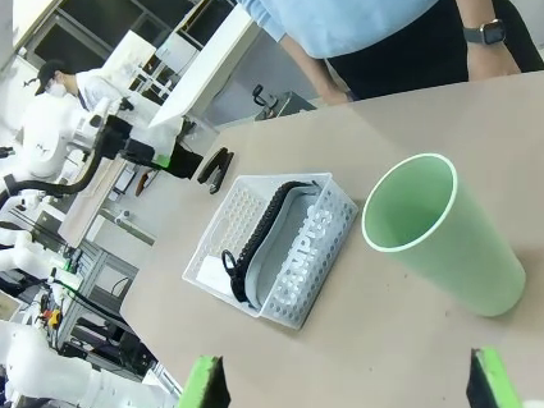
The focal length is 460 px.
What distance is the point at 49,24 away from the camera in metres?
5.031

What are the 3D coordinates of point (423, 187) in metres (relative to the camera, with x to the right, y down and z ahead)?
(0.125, -0.014, 0.372)

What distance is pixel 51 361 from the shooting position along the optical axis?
899 millimetres

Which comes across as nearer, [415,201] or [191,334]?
[415,201]

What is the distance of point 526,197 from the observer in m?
0.427

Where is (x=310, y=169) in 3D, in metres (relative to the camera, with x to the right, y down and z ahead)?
(0.065, -0.060, 0.796)

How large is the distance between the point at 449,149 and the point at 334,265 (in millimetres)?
215

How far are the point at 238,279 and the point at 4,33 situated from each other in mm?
4659

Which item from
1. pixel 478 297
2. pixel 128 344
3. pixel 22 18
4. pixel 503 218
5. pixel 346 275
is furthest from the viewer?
pixel 22 18

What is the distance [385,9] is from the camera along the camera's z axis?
2.173ft

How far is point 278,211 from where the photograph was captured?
60.3 cm

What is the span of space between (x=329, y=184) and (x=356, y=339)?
8.00 inches

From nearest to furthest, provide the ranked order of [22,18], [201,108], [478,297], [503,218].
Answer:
1. [478,297]
2. [503,218]
3. [201,108]
4. [22,18]

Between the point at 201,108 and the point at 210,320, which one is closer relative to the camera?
the point at 210,320

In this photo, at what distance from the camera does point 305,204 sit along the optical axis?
61.9cm

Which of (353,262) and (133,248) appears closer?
(353,262)

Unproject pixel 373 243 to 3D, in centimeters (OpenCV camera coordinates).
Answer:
(7.4, 2.9, 33.3)

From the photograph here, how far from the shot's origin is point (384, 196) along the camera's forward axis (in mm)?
369

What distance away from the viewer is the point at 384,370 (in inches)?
17.91

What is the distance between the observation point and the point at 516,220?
0.424 metres

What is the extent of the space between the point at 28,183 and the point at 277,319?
0.684 metres

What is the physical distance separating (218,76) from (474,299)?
66.53 inches

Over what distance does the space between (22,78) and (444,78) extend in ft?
18.197
